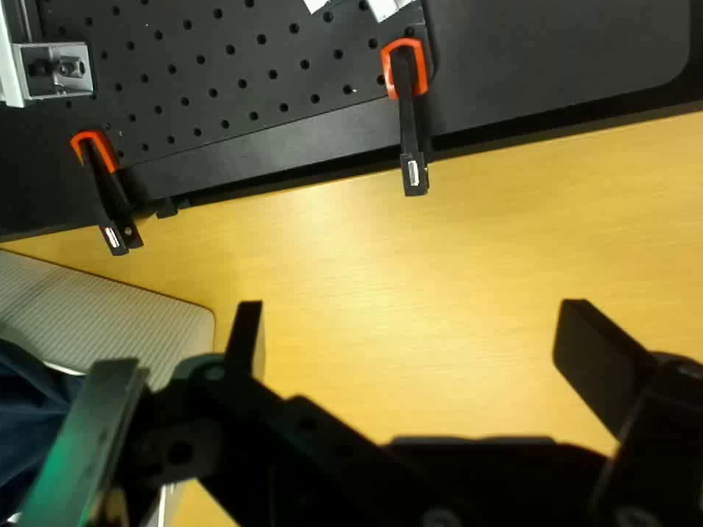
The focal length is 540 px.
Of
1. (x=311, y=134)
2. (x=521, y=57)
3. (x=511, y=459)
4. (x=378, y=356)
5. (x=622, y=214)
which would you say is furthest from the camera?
(x=378, y=356)

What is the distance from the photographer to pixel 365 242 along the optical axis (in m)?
0.561

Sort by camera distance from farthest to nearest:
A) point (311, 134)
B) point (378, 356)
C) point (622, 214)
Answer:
point (378, 356) > point (622, 214) > point (311, 134)

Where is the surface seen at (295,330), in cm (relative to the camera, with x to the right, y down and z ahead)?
(-6.7, 7.9, 63.3)

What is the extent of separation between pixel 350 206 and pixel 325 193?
0.028 m

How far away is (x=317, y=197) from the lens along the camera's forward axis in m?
0.543

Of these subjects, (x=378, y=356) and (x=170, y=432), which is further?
(x=378, y=356)

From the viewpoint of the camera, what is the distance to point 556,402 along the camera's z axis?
2.053ft

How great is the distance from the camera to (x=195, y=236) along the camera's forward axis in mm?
586

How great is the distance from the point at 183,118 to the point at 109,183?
101 millimetres

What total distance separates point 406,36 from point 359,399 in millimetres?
433

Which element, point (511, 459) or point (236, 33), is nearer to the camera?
point (511, 459)

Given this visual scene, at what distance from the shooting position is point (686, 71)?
452 millimetres

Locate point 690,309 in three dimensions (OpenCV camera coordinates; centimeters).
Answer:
(32.8, 4.5, 54.4)

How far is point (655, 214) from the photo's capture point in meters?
0.504

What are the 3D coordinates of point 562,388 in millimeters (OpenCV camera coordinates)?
(235, 140, 616)

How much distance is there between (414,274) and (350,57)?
0.242 meters

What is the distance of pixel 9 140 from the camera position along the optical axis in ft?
1.700

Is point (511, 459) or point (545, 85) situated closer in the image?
point (511, 459)

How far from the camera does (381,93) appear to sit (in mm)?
424

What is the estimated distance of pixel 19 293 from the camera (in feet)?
1.855

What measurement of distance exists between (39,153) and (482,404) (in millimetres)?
554

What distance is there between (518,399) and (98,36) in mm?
565
